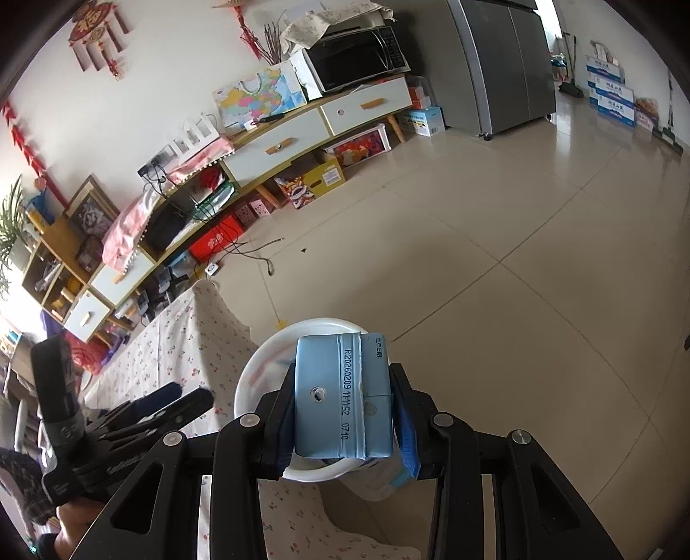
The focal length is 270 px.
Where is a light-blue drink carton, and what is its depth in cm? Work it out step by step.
Location: (343, 396)
Edge pixels: (293, 397), (391, 397)
Size in the image = 391 − 293 = 98 px
True size ≈ 3.5 cm
Distance from the camera = focal length × true size ÷ size in the image = 270 × 3.5 ÷ 98 = 9.6 cm
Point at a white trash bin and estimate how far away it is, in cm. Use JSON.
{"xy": [258, 379], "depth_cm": 31.7}
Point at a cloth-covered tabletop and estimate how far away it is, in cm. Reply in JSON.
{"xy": [186, 345], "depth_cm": 37.7}
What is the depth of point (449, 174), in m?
0.93
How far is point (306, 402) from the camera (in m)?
0.09
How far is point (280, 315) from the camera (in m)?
0.79
